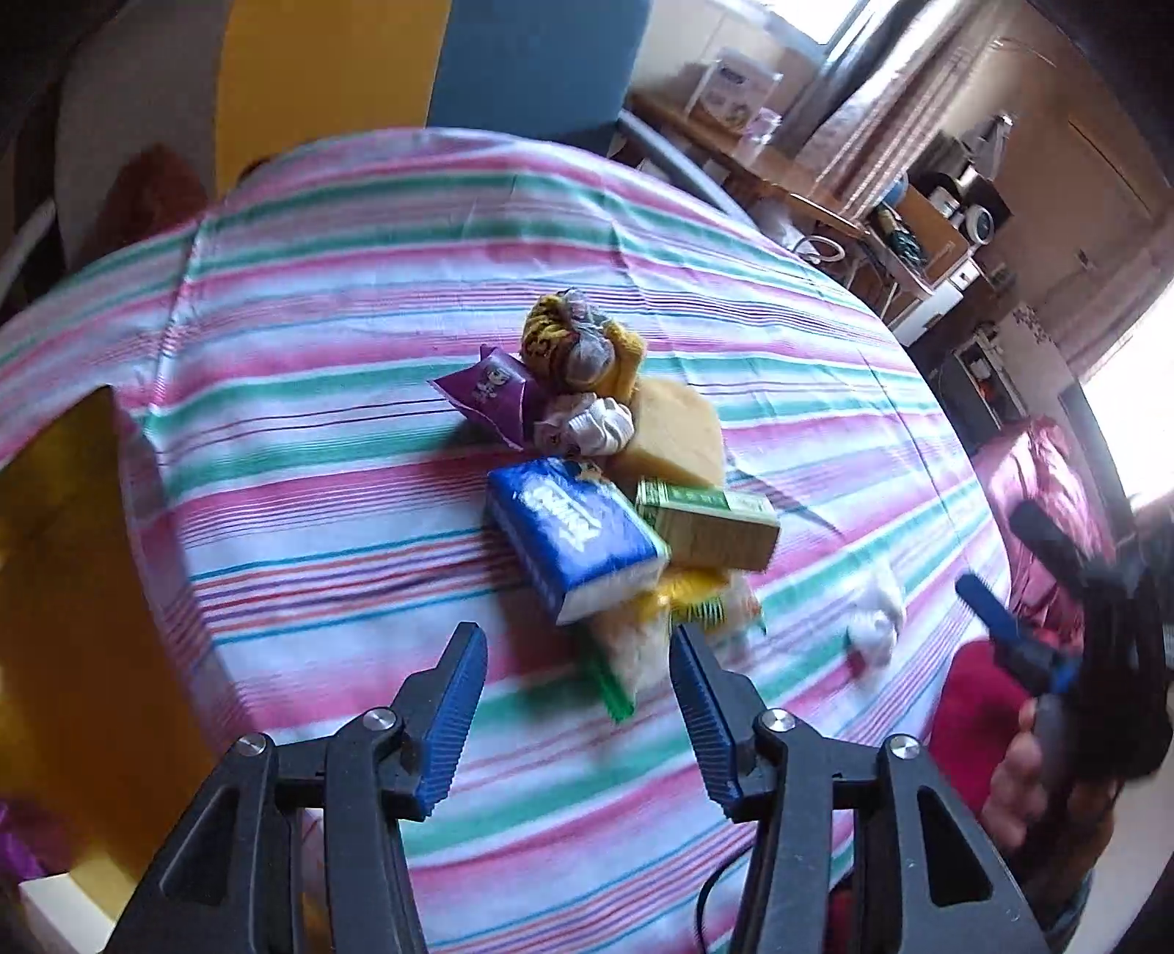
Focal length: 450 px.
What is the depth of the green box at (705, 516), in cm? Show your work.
Actual size ≈ 4.0 cm
Edge pixels: (698, 570), (709, 488)
Size in the image = √((709 - 698)² + (570 - 488)²) = 83 px
Distance = focal length · actual size / size in the image = 450 · 4.0 / 83 = 21.7 cm
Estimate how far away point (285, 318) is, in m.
0.214
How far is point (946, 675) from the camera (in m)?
0.270
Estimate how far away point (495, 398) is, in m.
0.206
